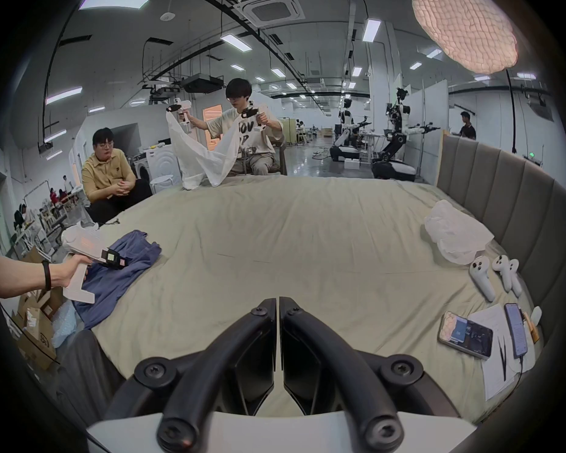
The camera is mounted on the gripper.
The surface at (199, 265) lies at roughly 16 inches from the camera.
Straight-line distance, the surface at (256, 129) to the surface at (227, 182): 25 inches.
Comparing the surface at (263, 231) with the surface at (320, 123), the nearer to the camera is the surface at (263, 231).
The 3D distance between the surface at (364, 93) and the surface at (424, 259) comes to 298 inches.
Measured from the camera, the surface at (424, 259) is 14 inches away.
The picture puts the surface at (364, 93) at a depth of 195 inches.
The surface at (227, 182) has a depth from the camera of 40 inches.
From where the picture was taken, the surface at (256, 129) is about 51 inches away.
